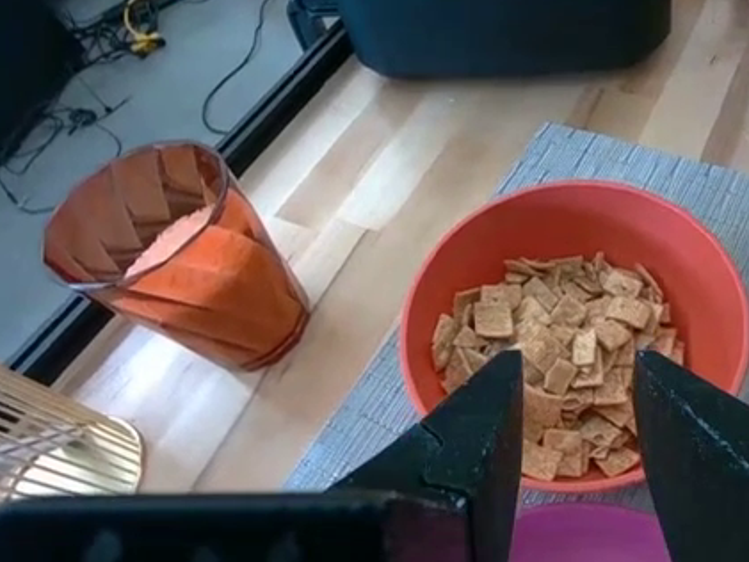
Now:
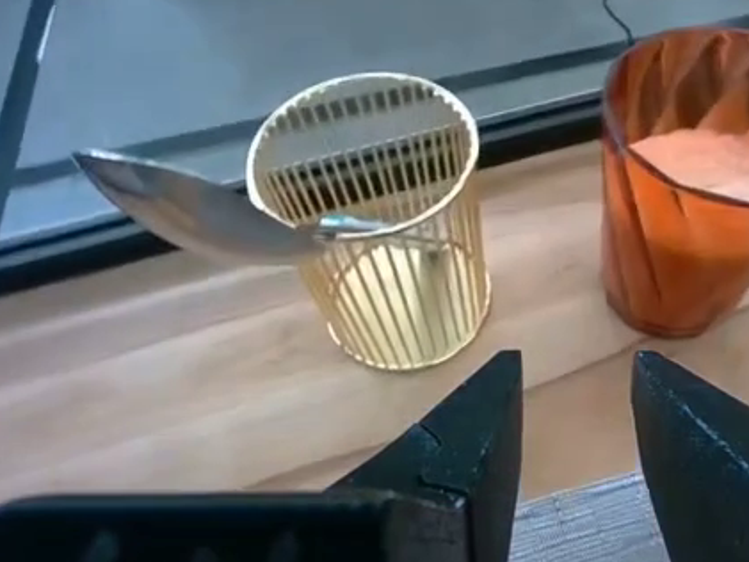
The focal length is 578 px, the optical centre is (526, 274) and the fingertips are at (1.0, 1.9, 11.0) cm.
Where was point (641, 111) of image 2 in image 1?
[115, 256]
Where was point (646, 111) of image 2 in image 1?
[122, 251]
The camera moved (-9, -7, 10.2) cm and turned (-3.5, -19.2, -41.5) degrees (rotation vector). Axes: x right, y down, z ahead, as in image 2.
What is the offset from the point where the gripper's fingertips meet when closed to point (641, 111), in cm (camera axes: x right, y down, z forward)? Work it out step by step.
Match in image 1: (115, 256)
Lens distortion: small
Corrected for the turn = (115, 256) rotated by (3.5, 19.2, 41.5) degrees = (447, 55)
Parallax in x = 447 - 641 = -194 px
Pixels from centre = 447 - 526 = -79 px
Depth = (focal length * move right - pixels from centre * move ahead) / parallax = (578 * (-9) - (-79) * 10.2) / (-194) = (-5202 - (-805.8)) / (-194) = -4396.2 / (-194) = 22.7 cm
Right of the camera = (x - centre x) * depth / focal length = (641 - 526) * 22.7 / 578 = 4.5 cm
Down from the camera = (y - centre y) * depth / focal length = (111 - 274) * 22.7 / 578 = -6.4 cm
From the fingertips = (right, down, depth) - fingertips = (4.5, -6.4, 22.7) - (1.0, 1.9, 11.0) = (3.5, -8.3, 11.7) cm
Between the fingers? no
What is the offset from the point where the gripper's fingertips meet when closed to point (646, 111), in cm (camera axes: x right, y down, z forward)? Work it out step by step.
Match in image 1: (122, 251)
Lens distortion: small
Corrected for the turn = (122, 251) rotated by (3.5, 19.2, 41.5) degrees = (454, 55)
Parallax in x = 454 - 646 = -192 px
Pixels from centre = 454 - 526 = -72 px
Depth = (focal length * move right - pixels from centre * move ahead) / parallax = (578 * (-9) - (-72) * 10.2) / (-192) = (-5202 - (-734.4)) / (-192) = -4467.6 / (-192) = 23.3 cm
Right of the camera = (x - centre x) * depth / focal length = (646 - 526) * 23.3 / 578 = 4.8 cm
Down from the camera = (y - centre y) * depth / focal length = (111 - 274) * 23.3 / 578 = -6.6 cm
From the fingertips = (right, down, depth) - fingertips = (4.8, -6.6, 23.3) - (1.0, 1.9, 11.0) = (3.8, -8.5, 12.3) cm
Between the fingers? no
